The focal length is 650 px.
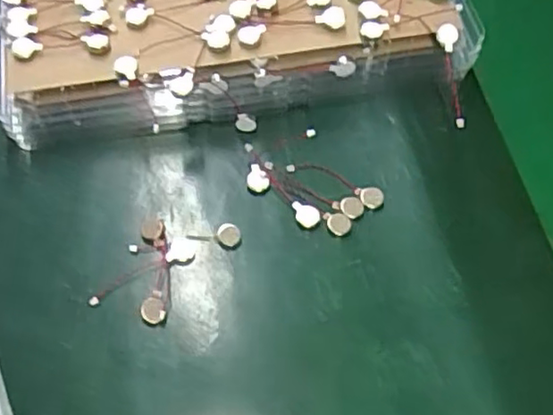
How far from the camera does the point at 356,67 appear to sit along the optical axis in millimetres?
290

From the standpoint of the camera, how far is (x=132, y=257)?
0.873 ft

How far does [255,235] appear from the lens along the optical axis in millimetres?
275

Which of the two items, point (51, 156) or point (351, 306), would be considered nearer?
point (351, 306)

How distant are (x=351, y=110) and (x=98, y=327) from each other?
0.481ft

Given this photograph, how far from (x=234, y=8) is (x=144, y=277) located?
12.6 centimetres

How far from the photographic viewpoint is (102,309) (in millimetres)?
254

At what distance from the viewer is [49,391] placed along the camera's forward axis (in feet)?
0.777

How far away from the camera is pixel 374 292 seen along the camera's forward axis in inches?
10.26

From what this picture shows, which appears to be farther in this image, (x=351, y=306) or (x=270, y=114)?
(x=270, y=114)

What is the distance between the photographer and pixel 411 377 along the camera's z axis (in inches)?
9.39

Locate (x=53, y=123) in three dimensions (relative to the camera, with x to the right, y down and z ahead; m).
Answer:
(-0.100, -0.037, 0.284)

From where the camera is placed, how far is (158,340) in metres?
0.249

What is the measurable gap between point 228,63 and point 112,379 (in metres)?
0.139

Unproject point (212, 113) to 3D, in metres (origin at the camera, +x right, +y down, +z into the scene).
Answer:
(-0.029, -0.043, 0.291)

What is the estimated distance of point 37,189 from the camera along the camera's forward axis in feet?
0.923

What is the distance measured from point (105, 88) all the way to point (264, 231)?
0.092m

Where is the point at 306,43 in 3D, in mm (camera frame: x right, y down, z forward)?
(13, -72, 284)

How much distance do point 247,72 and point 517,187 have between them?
4.99 inches

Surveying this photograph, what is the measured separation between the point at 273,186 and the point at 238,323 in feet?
0.208
